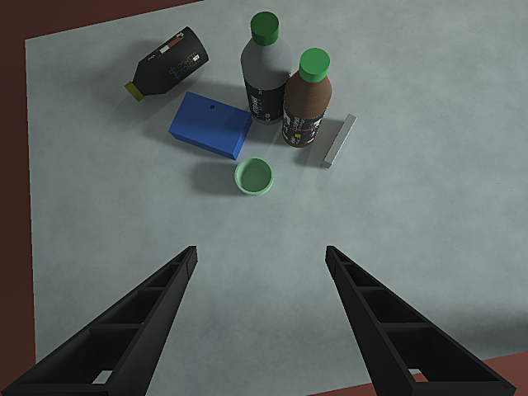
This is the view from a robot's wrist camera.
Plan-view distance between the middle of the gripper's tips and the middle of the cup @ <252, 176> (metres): 0.103
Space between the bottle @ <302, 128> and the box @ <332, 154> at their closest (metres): 0.029
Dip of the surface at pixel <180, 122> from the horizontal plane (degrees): 0
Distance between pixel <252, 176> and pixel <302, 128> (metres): 0.110
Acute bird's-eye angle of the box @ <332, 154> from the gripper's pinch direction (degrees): 60
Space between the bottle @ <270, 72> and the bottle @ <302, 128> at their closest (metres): 0.007
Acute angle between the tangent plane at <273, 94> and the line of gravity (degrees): 0
